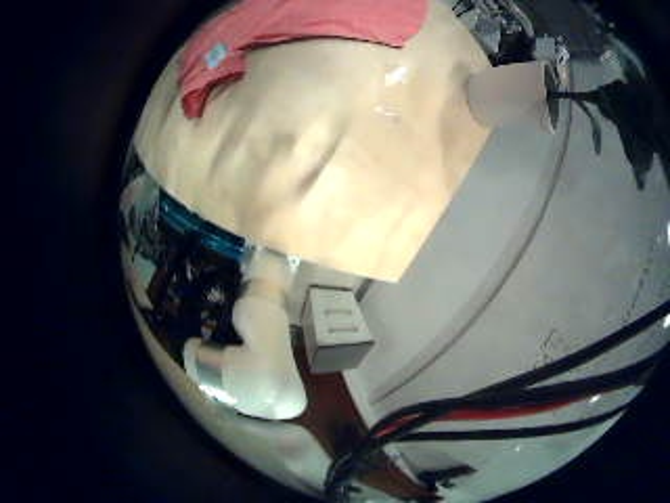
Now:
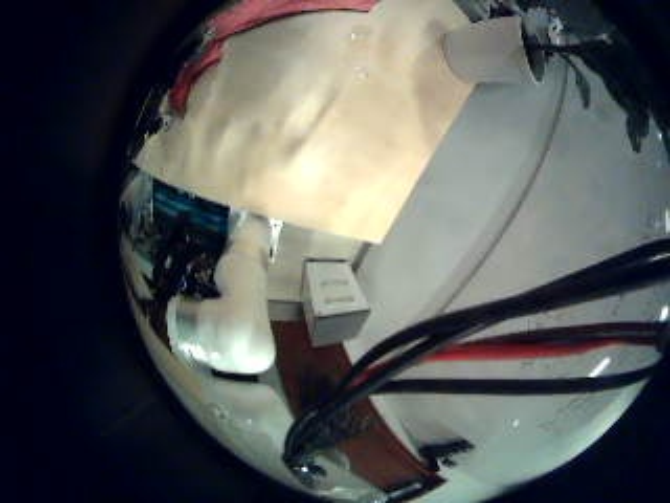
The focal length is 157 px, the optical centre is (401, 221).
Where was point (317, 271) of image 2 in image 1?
[321, 298]
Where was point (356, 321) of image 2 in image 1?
[359, 352]
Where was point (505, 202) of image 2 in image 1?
[515, 236]
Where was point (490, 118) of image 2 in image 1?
[499, 152]
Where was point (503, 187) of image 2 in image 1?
[513, 222]
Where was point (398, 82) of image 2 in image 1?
[423, 125]
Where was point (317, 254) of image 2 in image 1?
[321, 281]
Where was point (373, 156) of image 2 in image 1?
[396, 198]
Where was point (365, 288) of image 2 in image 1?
[369, 318]
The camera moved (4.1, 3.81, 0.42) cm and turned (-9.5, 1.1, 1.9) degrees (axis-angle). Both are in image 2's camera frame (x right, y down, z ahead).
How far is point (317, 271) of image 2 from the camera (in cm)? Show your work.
Match in image 1: (321, 298)
Lens distortion: too large to triangulate
Depth by eye ≈ 111.0 cm
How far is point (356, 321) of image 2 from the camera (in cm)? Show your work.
Match in image 1: (359, 352)
Lens distortion: too large to triangulate
Depth by eye ≈ 102.7 cm
